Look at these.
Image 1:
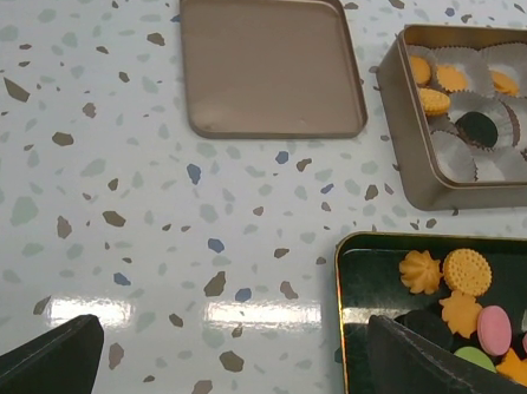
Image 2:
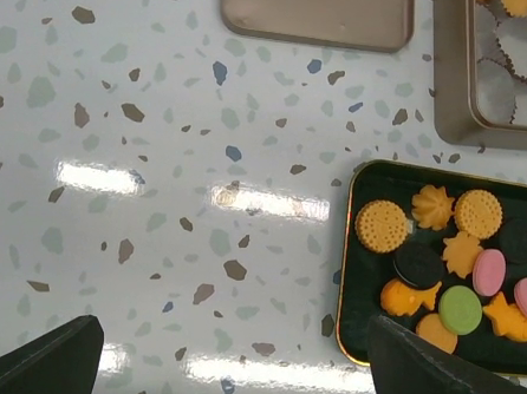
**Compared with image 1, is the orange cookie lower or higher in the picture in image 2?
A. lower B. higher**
B.

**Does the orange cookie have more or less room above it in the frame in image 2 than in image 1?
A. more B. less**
B.

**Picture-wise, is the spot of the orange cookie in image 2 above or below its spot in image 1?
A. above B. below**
A.

